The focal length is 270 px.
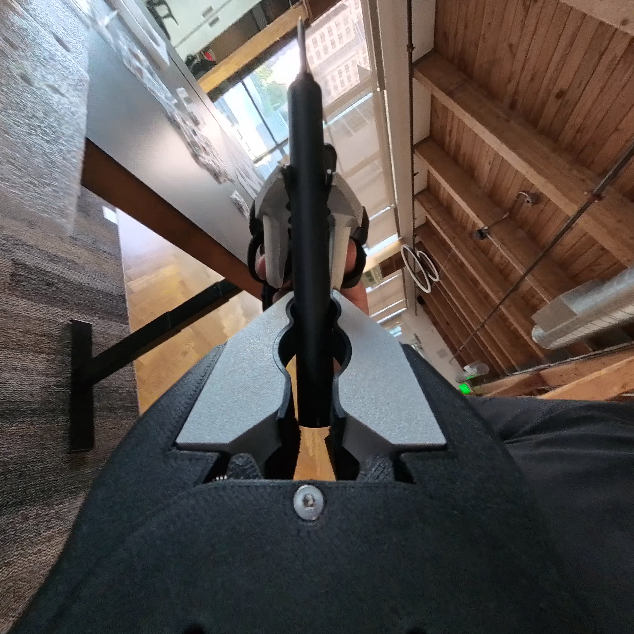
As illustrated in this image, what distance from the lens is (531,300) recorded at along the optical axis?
4211mm

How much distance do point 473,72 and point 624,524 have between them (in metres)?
4.344

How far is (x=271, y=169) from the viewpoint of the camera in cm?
417.3

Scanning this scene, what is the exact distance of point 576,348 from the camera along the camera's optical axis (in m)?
3.494

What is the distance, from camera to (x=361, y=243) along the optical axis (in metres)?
0.208

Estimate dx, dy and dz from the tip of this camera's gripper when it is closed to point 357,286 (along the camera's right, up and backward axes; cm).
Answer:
(3.7, 1.3, -8.5)

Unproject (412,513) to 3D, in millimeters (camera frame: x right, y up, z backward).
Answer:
(17, -36, -49)

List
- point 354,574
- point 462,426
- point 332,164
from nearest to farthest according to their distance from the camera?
point 354,574, point 462,426, point 332,164

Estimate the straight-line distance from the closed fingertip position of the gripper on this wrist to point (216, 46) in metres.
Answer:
3.908

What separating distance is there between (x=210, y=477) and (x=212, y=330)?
2.262 m

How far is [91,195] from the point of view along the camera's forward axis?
1.684 metres

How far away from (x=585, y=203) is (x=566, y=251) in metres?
1.505

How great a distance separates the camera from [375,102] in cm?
376.5

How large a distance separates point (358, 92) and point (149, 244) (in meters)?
3.509

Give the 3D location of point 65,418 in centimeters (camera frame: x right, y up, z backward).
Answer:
(-92.5, -37.3, -97.9)

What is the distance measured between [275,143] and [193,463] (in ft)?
15.489

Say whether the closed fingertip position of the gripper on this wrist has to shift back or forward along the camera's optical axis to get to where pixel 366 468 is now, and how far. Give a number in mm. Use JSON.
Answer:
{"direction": "back", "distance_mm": 94}

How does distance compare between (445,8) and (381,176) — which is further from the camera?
(381,176)

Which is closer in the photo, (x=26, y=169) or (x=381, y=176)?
(x=26, y=169)

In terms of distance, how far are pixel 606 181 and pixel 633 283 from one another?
707mm

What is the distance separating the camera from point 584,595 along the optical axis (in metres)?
0.174

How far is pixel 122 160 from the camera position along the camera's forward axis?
19.0cm

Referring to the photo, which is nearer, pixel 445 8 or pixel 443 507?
pixel 443 507

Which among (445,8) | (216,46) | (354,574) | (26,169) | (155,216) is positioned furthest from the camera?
(445,8)

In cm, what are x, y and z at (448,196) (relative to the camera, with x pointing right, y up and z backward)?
(242.6, 221.8, -491.6)

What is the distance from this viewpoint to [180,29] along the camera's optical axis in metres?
2.578

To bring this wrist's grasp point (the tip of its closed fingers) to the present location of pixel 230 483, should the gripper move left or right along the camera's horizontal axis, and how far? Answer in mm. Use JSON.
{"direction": "left", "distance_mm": 17}
